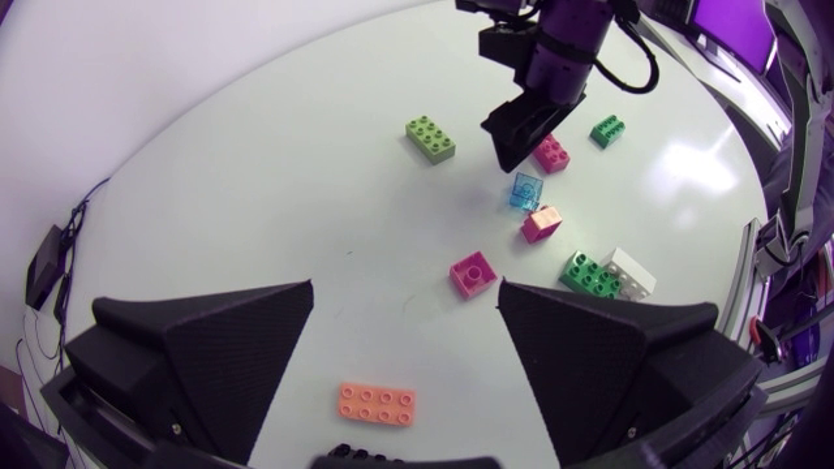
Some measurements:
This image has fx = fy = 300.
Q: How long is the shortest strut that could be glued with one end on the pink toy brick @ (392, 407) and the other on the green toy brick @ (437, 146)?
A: 23.8 cm
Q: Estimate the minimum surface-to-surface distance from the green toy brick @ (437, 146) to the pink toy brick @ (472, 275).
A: 12.2 cm
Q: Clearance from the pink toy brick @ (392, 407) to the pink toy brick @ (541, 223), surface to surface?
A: 17.9 cm
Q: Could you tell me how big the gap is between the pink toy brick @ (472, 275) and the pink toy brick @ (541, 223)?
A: 5.5 cm
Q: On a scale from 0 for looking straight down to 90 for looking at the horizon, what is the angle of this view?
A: 26 degrees
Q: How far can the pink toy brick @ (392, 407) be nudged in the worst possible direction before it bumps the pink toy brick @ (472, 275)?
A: 9.3 cm
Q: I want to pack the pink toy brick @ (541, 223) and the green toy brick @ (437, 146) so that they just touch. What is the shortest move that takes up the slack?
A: 11.6 cm
